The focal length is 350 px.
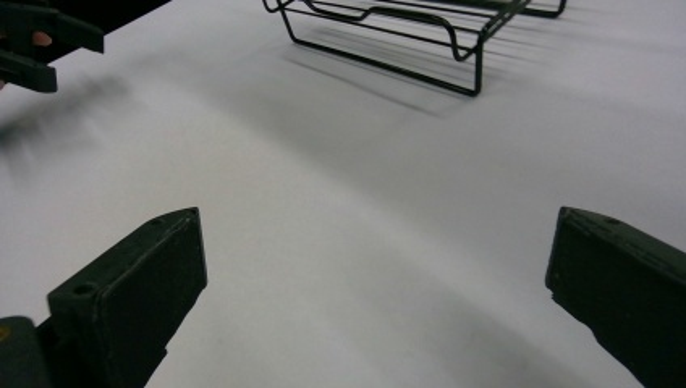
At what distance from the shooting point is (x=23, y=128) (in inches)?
14.47

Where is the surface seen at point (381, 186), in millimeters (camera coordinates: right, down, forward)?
(22, -4, 196)

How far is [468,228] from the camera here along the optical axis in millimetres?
166

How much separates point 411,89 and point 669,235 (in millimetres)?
161

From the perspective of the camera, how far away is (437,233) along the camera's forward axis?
0.553 ft

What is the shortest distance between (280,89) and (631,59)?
240 millimetres

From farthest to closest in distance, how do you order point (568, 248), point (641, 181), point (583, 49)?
1. point (583, 49)
2. point (641, 181)
3. point (568, 248)

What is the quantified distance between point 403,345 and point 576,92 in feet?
0.587

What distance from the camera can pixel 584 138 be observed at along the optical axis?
184mm

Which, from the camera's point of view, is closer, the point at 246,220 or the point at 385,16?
the point at 246,220

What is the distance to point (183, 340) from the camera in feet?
0.537

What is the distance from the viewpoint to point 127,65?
1.359 feet

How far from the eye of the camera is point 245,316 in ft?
0.541

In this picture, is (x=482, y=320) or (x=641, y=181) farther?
(x=641, y=181)

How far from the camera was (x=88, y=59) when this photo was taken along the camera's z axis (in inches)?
18.25

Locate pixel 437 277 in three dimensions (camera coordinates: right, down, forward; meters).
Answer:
(0.042, 0.037, 0.154)

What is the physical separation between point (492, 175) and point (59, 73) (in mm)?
542
